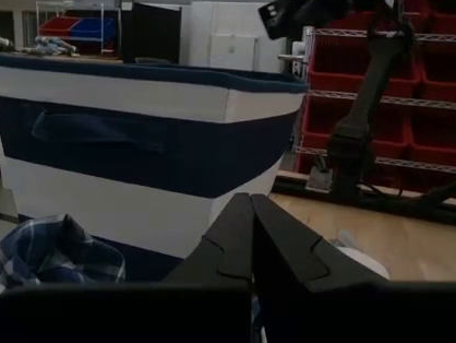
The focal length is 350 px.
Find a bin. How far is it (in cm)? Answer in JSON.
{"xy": [138, 141], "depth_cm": 29.1}
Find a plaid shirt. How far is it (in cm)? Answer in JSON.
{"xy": [48, 251], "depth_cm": 19.0}
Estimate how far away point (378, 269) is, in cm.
40.4
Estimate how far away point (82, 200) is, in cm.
33.0
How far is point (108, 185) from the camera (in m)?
0.317
